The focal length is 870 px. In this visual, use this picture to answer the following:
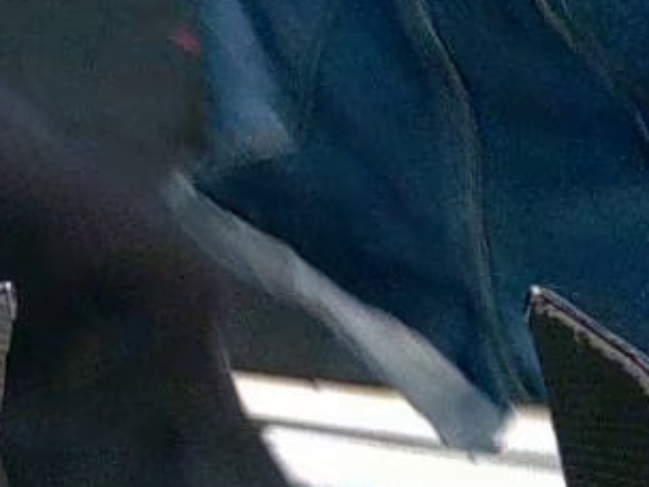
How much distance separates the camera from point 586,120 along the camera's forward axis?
301mm

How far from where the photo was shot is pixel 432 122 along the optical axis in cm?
33.9

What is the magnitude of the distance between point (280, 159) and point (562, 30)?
14.3 cm

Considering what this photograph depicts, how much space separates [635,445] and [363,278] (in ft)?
0.977

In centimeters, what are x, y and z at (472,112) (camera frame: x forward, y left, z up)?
(32.5, -5.3, 4.9)

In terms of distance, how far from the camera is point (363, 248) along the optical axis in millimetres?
382

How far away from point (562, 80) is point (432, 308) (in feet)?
0.384

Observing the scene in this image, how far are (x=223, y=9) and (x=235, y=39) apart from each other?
15 millimetres

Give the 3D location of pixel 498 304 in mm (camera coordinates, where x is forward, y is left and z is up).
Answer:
(351, -66, -23)

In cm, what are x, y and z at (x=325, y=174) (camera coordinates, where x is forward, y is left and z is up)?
(38.0, 0.0, 3.1)

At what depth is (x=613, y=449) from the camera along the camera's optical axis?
9.4cm

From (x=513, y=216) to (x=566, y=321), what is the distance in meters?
0.232

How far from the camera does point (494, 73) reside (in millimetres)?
311

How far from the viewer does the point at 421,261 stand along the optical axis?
1.207 ft

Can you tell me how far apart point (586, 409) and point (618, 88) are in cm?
20.8

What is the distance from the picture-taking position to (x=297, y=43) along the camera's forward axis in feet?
1.202

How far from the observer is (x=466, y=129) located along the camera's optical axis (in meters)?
0.330

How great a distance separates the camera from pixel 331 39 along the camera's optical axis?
1.164 ft
